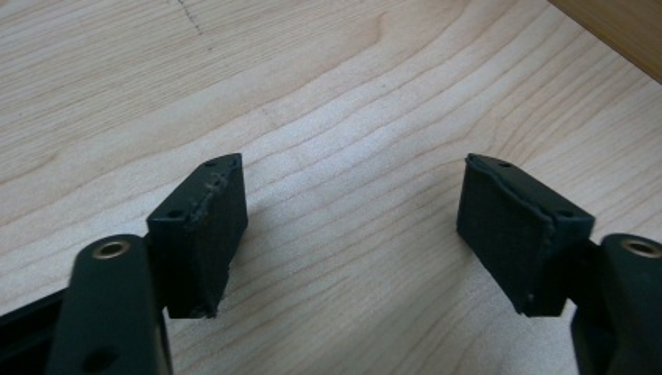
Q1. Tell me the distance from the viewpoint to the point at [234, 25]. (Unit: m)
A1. ~0.141m

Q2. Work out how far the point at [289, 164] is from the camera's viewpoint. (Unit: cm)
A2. ~11.3cm

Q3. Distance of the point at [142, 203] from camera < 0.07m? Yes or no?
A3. no

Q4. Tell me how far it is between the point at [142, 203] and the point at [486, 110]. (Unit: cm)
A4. ~12.2cm

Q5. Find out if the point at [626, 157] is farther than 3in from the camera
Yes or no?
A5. yes

